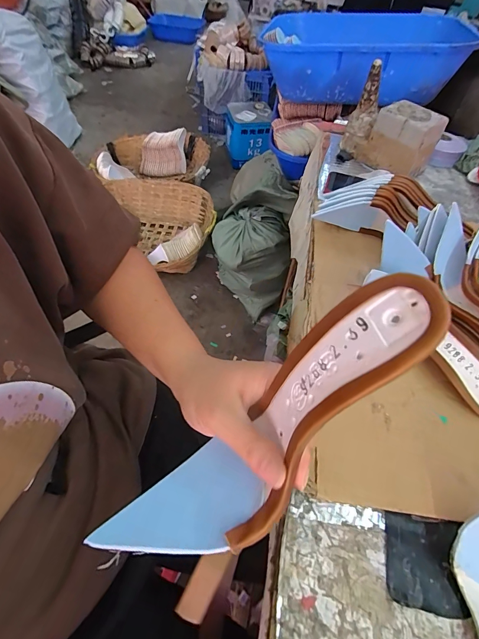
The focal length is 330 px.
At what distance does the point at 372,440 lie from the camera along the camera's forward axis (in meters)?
0.365

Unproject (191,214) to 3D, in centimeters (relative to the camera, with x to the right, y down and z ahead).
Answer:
(-24.4, -54.9, 166.5)

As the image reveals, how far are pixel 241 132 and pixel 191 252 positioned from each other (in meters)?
1.064

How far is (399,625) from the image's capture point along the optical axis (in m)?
0.291

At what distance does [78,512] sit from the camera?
33.1 cm

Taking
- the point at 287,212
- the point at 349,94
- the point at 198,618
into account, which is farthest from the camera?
the point at 287,212

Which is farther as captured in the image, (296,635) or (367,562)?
(367,562)

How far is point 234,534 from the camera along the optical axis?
20.0 cm

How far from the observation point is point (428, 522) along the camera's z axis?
0.329 m

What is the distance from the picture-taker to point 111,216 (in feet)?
1.096

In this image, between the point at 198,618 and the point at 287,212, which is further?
the point at 287,212

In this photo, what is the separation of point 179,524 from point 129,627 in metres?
0.231

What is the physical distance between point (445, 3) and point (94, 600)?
2.372 m

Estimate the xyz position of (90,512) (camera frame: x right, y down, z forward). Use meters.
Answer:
(-0.143, 0.183, 0.337)

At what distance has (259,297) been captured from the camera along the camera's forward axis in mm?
1331

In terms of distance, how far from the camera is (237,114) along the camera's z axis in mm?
1919

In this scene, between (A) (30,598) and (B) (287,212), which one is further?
(B) (287,212)

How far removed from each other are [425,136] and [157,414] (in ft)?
2.286

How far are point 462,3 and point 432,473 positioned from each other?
2.237 m

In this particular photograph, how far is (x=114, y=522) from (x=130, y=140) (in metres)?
2.275

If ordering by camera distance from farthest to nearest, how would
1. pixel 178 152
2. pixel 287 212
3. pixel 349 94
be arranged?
pixel 178 152, pixel 287 212, pixel 349 94

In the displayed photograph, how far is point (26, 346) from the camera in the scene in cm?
23.1

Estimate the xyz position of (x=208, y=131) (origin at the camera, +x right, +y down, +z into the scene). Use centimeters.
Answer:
(-23.2, -144.6, 241.3)
